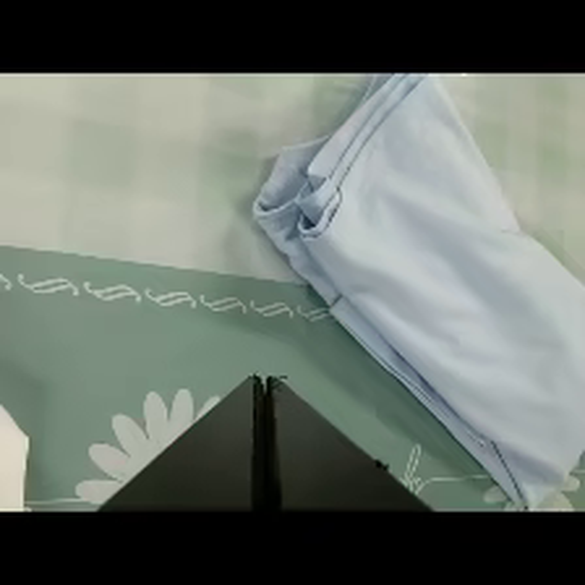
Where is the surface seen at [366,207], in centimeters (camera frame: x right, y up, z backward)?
(6.2, 6.3, -41.4)

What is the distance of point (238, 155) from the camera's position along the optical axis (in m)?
0.39

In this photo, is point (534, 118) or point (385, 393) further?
point (534, 118)

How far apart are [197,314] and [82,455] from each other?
0.10 meters

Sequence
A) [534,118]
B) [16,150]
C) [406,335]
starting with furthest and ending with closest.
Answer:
[534,118] > [406,335] > [16,150]

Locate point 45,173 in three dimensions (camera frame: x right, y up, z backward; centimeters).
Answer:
(-12.0, 6.8, -33.1)

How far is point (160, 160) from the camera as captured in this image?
36.4cm

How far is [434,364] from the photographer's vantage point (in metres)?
0.43

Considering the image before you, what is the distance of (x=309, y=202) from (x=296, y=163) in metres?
0.04

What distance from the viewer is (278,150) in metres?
0.40

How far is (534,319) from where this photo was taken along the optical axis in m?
0.46

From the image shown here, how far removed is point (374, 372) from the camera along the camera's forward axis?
43.4 cm

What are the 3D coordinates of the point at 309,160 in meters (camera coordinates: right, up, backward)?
(0.024, 0.094, -0.414)

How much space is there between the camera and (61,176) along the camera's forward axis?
335mm

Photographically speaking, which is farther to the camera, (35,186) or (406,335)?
(406,335)

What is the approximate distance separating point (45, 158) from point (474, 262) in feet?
0.96

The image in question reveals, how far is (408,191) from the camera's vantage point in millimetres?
432

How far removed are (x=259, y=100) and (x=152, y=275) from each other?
135 mm

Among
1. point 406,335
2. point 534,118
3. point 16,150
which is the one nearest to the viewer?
point 16,150

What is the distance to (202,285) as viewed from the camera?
1.225 feet

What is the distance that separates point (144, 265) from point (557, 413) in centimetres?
32.4

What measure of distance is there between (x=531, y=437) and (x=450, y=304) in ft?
0.41
